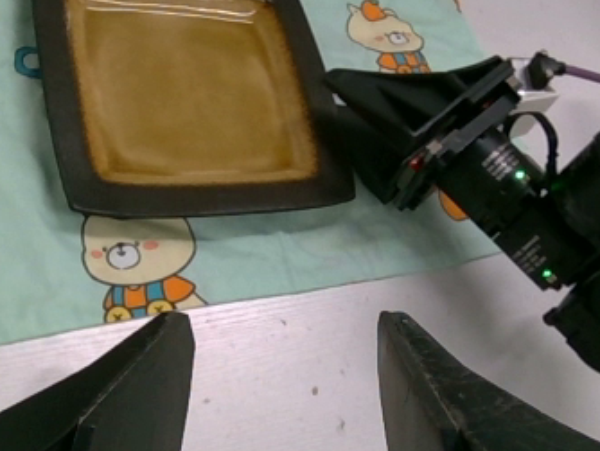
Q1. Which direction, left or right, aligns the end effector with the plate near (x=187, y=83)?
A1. Left

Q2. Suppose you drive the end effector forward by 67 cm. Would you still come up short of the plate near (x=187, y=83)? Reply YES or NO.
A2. NO

